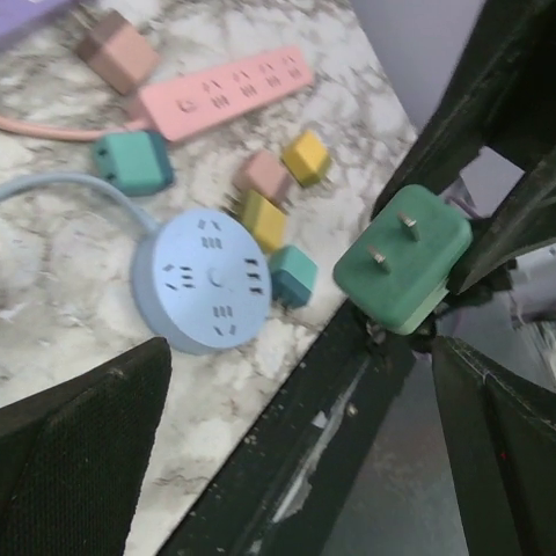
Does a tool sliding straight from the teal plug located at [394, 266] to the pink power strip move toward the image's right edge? no
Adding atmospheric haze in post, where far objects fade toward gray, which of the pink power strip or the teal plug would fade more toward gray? the pink power strip
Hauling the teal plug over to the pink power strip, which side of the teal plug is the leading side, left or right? left
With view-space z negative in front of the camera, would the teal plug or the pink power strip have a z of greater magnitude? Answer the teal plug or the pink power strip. the pink power strip
